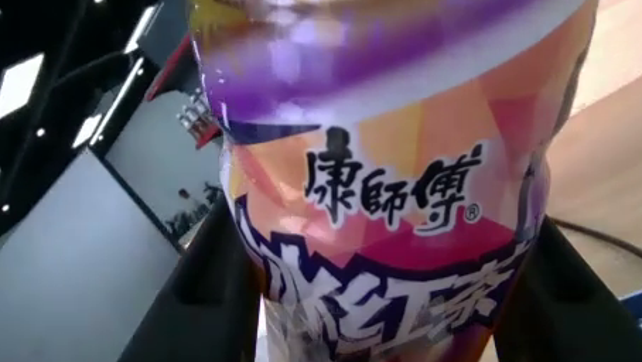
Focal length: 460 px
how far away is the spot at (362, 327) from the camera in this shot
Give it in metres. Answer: approximately 0.079 m
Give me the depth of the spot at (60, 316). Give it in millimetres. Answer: approximately 839 mm
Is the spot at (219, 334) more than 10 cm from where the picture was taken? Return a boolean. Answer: false
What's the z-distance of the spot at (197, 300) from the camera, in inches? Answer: approximately 3.3 in
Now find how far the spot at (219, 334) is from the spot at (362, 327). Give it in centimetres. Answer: approximately 2.4 cm
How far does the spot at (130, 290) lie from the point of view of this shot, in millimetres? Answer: approximately 749 mm
